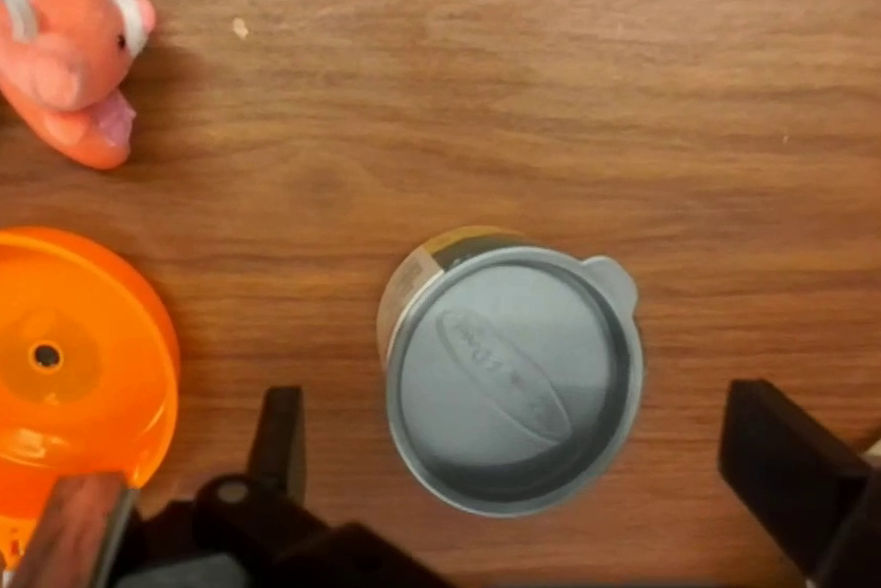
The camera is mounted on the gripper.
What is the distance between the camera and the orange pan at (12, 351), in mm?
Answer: around 242 mm
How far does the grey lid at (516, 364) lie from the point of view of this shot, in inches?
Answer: around 7.9 in
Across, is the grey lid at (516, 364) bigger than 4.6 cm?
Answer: yep
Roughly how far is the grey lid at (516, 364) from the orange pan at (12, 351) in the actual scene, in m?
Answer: around 0.157 m
